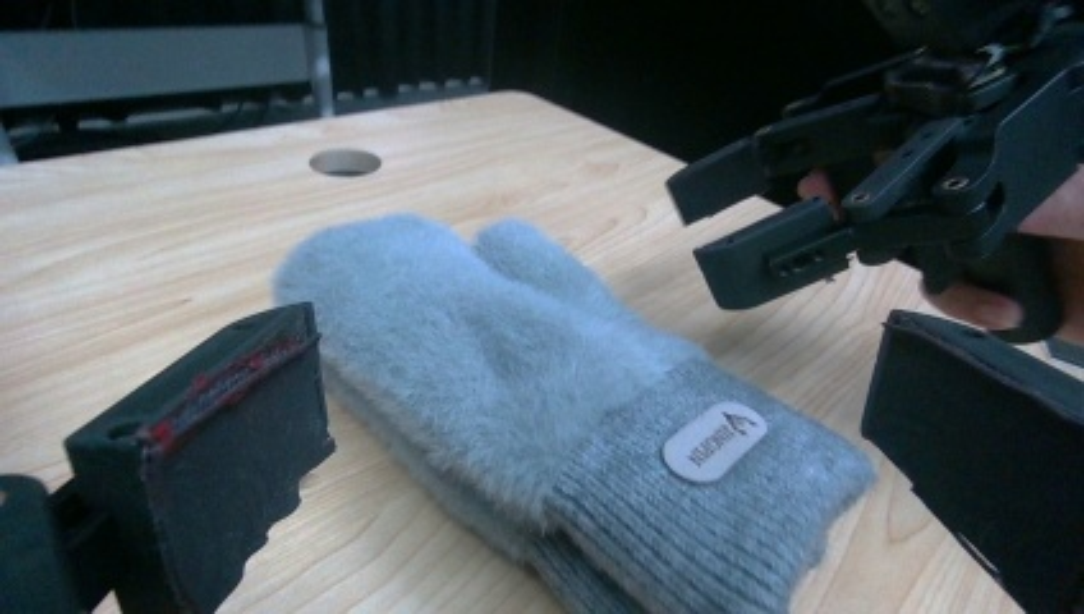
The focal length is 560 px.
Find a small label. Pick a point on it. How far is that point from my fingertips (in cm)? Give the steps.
Where the fingertips would meet: pixel (589, 344), depth ≈ 11.4 cm
Small label: pixel (719, 436), depth ≈ 15.0 cm
Forward = object depth - fingertip depth = 15.0 - 11.4 = 3.6 cm
Right of the fingertips ≈ 3.8 cm
Down from the fingertips ≈ 2.7 cm
Total distance = √(forward² + right² + down²) = √(3.6² + 3.8² + 2.7²) = 5.9 cm
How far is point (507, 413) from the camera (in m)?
0.163
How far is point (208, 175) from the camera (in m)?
0.364
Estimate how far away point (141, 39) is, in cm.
131.0
